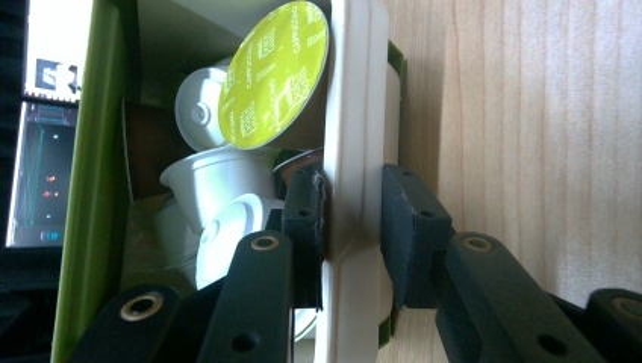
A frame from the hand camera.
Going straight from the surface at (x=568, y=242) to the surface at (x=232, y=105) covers 110 mm.
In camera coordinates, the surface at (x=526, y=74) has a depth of 111 mm.
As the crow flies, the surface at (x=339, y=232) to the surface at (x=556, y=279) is 69 mm.
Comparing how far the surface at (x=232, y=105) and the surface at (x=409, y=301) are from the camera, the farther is the surface at (x=232, y=105).
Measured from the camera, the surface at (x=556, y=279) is 98 mm away.
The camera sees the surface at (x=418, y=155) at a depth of 153 mm.
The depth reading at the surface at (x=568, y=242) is 96 mm.
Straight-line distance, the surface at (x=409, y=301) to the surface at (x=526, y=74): 88 mm.
